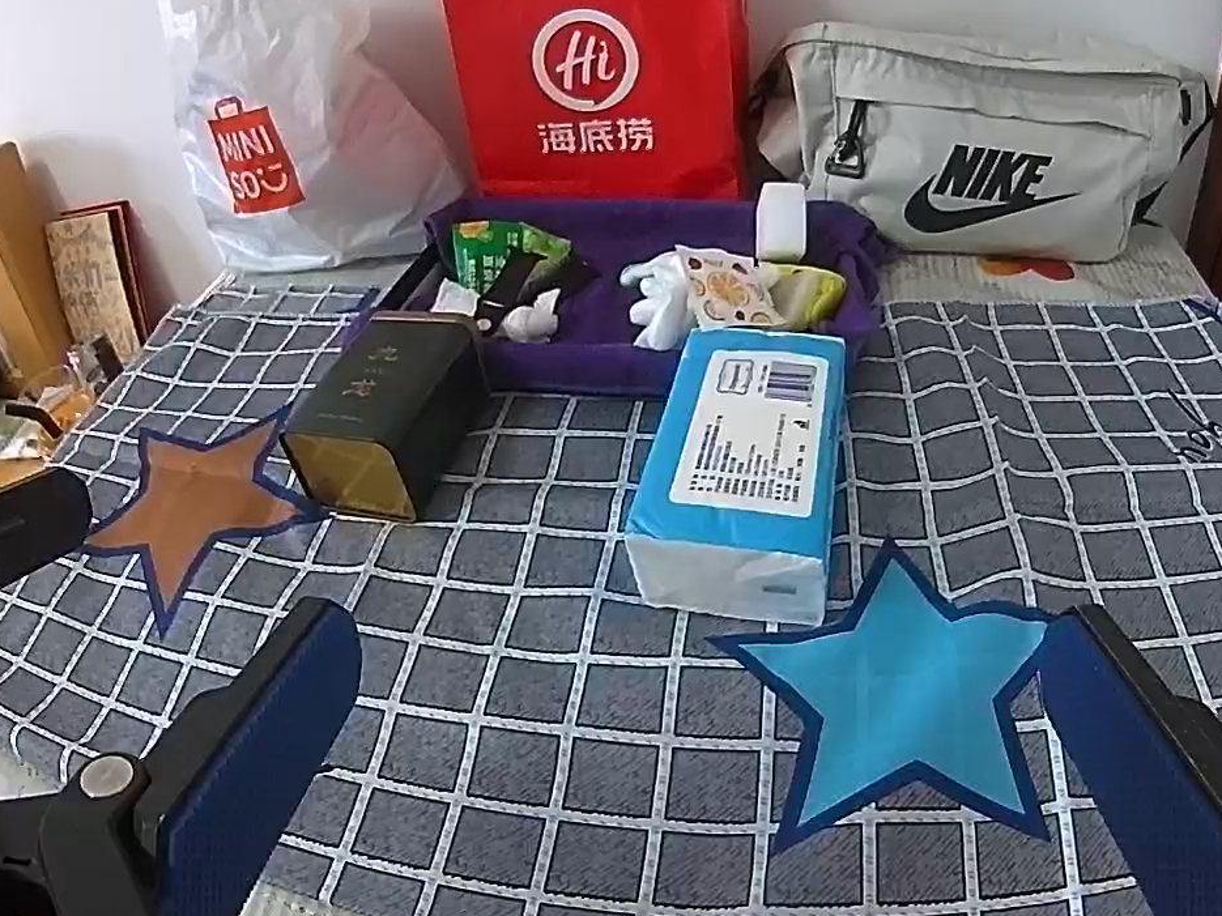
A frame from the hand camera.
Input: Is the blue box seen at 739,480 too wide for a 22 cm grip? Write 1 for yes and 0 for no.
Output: 0
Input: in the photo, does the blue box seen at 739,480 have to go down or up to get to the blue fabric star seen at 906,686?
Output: down
